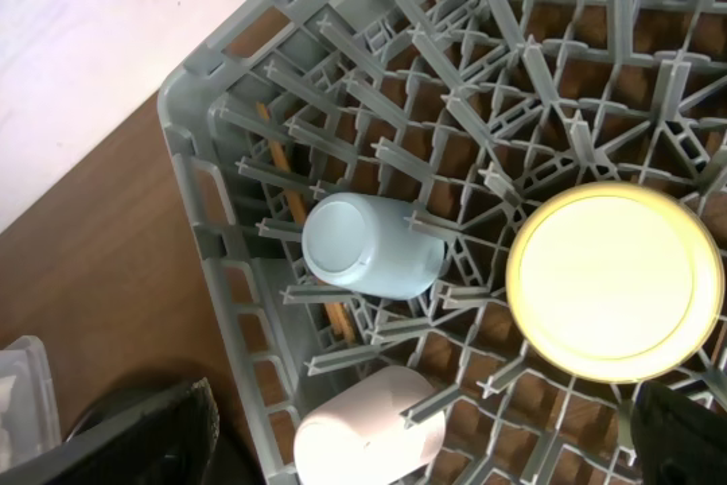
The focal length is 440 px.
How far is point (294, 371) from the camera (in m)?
0.338
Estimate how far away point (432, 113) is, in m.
0.367
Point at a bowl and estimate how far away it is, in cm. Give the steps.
Position in the image: (617, 280)
Edge pixels: (583, 377), (646, 187)
Span in pixels = √((646 − 583)² + (377 − 187)²) = 200 px
True span ≈ 10.1 cm
Depth = focal length × true span ÷ span in pixels = 440 × 10.1 ÷ 200 = 22.2 cm
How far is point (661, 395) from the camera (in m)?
0.085
